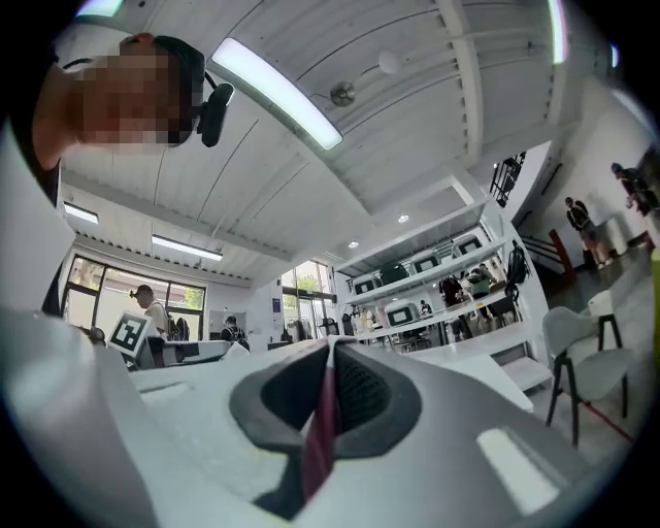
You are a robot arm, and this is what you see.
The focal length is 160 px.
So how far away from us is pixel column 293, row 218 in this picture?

254.6 cm

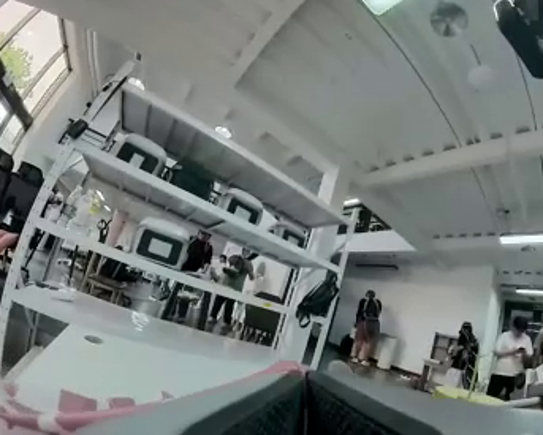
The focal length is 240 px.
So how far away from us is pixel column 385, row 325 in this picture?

479.2 cm

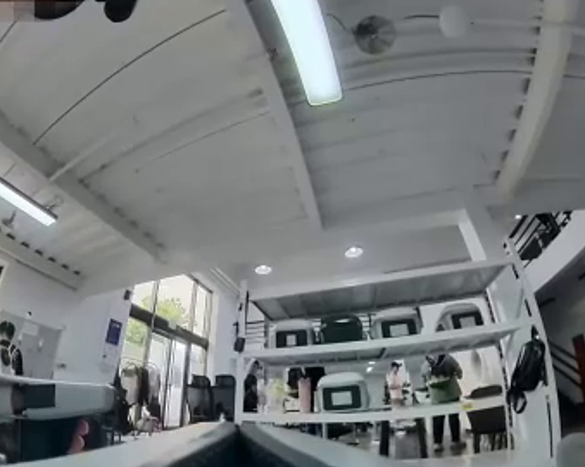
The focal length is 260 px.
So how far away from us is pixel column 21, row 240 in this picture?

253.0 cm

